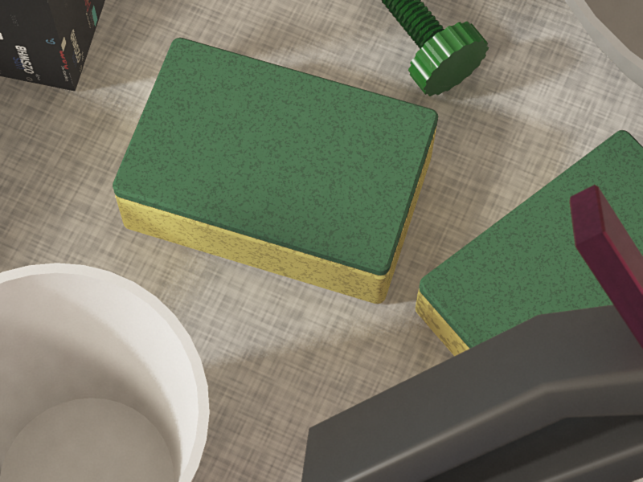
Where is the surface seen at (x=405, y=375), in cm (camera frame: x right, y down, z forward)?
(2.8, 4.5, 49.3)

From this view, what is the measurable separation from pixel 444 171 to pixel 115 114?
0.121 m

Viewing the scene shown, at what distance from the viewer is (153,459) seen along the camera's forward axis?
47.7 centimetres

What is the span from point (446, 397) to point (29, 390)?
22.0 centimetres

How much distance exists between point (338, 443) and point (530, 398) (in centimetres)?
4.5

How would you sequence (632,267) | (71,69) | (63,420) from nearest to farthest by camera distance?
(632,267) → (63,420) → (71,69)

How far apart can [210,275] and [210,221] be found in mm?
32

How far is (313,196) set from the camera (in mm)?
482

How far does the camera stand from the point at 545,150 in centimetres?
52.6

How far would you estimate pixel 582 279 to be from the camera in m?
0.479

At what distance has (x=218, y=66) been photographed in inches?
19.72

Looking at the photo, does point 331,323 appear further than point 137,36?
No

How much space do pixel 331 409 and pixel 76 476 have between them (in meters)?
0.086

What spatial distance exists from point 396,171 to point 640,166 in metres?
0.084

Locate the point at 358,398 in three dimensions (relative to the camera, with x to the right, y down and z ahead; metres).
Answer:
(0.012, 0.053, 0.489)

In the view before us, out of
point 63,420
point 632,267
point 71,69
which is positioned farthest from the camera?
point 71,69

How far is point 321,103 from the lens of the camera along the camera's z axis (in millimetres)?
496

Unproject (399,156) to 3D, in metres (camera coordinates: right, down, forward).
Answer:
(0.026, -0.028, 0.488)

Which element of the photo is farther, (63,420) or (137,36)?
(137,36)

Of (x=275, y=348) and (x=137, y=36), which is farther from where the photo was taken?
(x=137, y=36)

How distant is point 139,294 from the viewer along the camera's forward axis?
16.36 inches

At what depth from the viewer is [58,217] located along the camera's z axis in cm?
51.5

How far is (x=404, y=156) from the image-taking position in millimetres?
488
